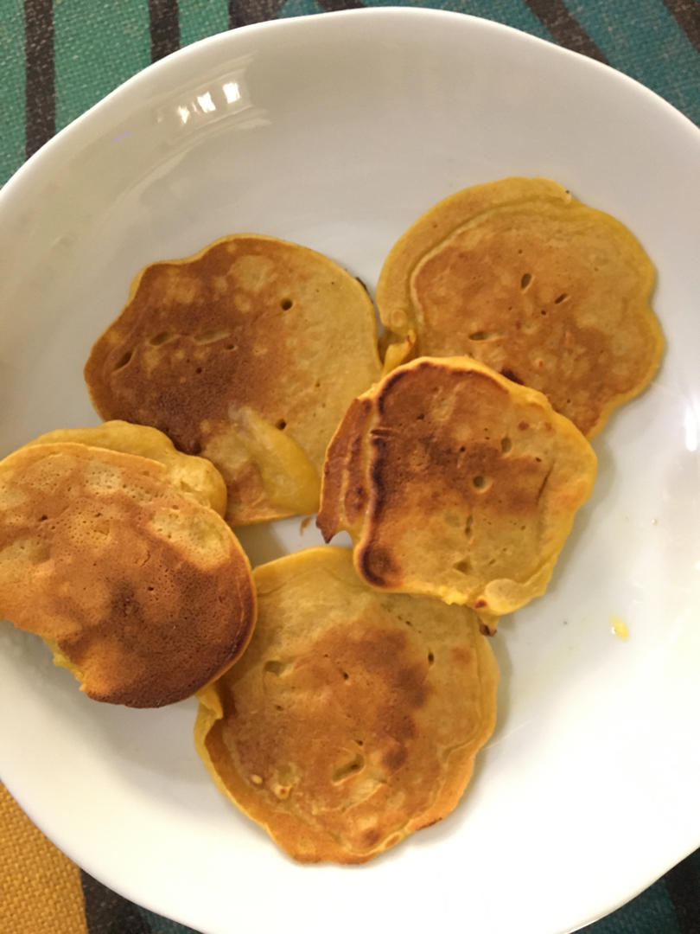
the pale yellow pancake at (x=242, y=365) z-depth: 27.0cm
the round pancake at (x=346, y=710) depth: 27.0cm
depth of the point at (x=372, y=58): 26.0cm
